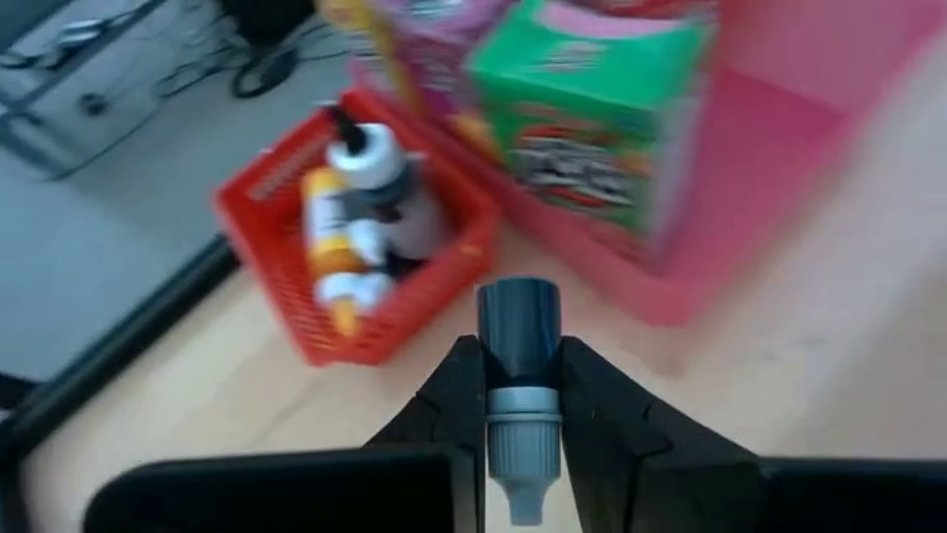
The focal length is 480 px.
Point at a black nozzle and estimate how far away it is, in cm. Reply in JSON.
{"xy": [518, 302], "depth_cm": 9.8}
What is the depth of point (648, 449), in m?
0.06
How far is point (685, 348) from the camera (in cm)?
22.6
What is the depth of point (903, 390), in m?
0.20
